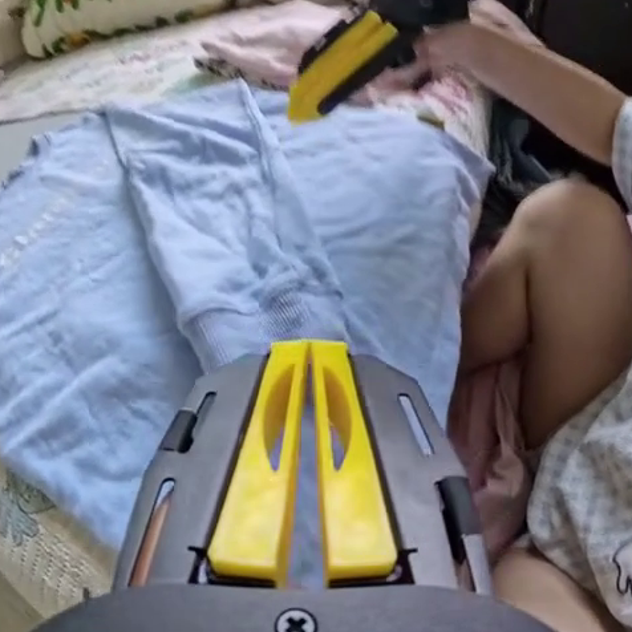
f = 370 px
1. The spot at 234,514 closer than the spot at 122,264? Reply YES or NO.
YES
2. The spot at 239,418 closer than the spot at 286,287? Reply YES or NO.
YES
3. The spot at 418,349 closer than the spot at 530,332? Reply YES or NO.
YES
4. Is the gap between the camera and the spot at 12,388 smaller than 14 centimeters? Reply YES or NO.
NO
